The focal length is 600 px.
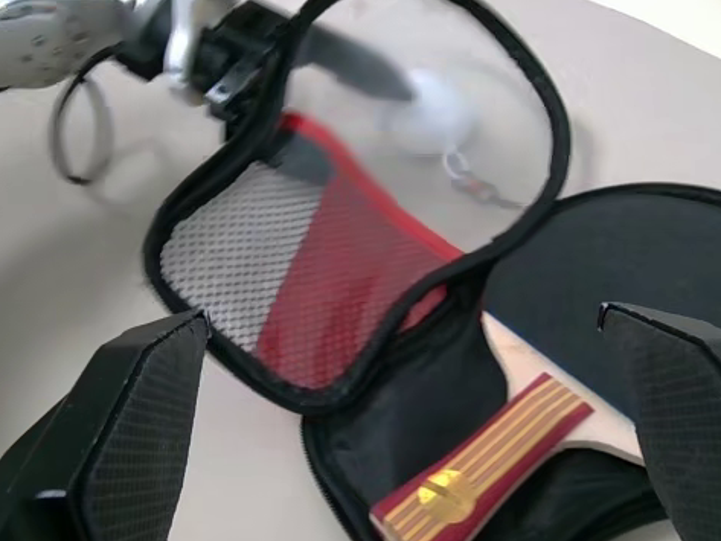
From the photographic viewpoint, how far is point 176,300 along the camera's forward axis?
27.7 cm

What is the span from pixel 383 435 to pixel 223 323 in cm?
8.7

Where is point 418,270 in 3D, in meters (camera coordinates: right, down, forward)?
(0.030, 0.000, 0.311)

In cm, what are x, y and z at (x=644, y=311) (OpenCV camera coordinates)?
(4.6, 0.7, 9.8)

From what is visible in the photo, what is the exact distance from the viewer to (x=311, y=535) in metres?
0.235

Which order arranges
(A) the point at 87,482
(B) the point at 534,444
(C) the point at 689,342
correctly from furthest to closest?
1. (B) the point at 534,444
2. (C) the point at 689,342
3. (A) the point at 87,482

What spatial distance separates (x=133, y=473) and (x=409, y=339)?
0.228 meters

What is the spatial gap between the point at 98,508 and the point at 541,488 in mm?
209

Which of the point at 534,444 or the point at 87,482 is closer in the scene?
the point at 87,482

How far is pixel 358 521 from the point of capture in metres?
0.233

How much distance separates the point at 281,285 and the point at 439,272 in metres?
0.080

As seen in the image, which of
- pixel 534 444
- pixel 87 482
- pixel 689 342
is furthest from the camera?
pixel 534 444

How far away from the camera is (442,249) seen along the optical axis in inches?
12.68

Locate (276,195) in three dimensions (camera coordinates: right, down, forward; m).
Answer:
(-0.043, -0.038, 0.308)

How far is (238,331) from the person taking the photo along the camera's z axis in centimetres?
27.4

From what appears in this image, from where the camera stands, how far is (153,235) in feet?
0.942

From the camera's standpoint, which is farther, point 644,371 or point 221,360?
point 221,360

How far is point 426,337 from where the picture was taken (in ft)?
0.962

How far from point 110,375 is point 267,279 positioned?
0.216 metres

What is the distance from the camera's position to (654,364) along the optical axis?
0.091 meters

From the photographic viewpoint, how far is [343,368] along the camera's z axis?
277 millimetres

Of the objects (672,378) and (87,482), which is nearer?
(87,482)

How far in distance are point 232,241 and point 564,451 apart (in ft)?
0.575
